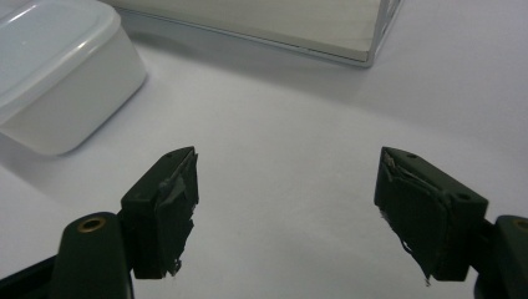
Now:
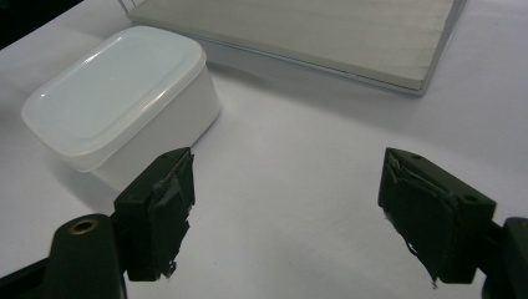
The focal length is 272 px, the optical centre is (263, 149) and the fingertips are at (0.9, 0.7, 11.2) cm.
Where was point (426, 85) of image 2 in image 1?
[372, 56]
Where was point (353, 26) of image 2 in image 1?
out of view
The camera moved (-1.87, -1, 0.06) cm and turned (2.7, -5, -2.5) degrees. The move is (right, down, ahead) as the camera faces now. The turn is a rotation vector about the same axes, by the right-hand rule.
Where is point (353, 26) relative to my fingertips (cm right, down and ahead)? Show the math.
In image 1: out of view, so can't triangulate
Depth ≈ 26.3 cm
Right of the camera = (x − centre x) × depth ÷ focal length = (353 − 263) × 26.3 ÷ 272 = 8.7 cm
Down from the camera = (y − centre y) × depth ÷ focal length = (26 − 149) × 26.3 ÷ 272 = -11.9 cm
Offset = (right, down, depth) − fingertips = (8.7, -11.9, 26.3) − (0.9, 0.7, 11.2) = (7.8, -12.6, 15.1) cm
If I closed now, would that point be between the fingertips? no
